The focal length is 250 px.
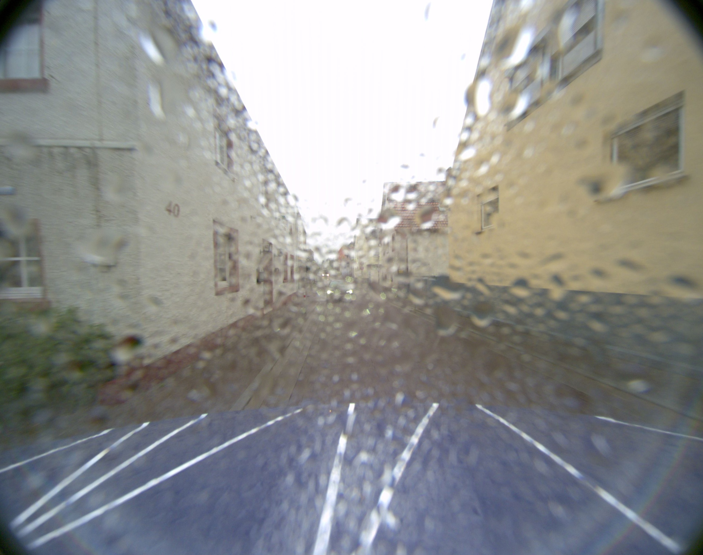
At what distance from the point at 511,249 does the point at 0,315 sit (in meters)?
9.30

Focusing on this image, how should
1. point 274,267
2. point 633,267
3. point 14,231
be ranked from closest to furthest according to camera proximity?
point 14,231 < point 633,267 < point 274,267

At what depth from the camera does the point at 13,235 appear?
2.98m

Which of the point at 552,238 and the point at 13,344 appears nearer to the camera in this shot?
the point at 13,344

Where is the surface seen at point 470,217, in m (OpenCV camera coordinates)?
(3.87, -2.07, 8.15)

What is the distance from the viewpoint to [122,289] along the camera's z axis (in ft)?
10.3

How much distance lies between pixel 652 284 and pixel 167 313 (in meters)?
7.32

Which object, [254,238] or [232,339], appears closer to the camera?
[232,339]

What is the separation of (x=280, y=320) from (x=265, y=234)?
129 inches

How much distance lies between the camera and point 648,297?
3746 millimetres

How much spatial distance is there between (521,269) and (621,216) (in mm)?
2260

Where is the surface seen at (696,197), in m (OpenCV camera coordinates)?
(4.49, -1.08, 3.23)

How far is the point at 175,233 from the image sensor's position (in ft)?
13.2

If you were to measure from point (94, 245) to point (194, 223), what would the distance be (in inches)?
64.8

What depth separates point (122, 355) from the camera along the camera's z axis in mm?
3149

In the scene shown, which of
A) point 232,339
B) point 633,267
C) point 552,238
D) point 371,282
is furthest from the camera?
point 371,282

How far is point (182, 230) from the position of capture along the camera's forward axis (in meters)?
4.19

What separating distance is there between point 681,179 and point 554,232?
1.87 meters

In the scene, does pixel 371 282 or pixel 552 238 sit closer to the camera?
pixel 552 238

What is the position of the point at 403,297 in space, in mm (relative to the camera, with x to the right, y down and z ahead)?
(3635, 1250, 17573)

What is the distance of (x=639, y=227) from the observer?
3804 mm

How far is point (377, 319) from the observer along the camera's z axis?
9656 mm

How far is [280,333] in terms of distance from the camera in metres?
7.35
